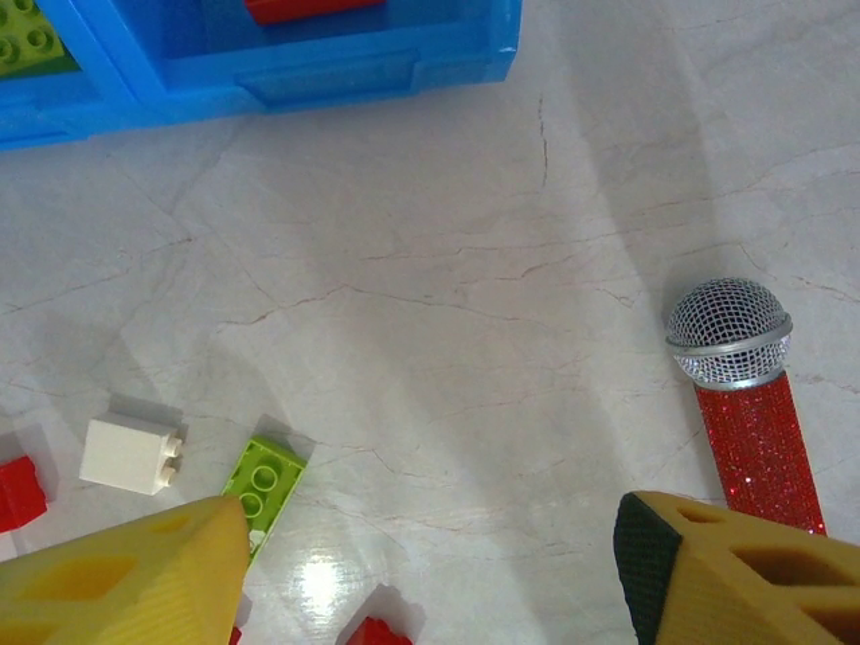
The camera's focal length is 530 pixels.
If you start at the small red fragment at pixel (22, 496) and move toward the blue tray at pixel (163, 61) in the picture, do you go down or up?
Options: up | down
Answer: up
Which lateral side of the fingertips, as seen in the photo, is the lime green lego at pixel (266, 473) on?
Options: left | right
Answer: left
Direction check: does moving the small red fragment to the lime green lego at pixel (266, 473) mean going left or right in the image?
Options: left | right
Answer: right
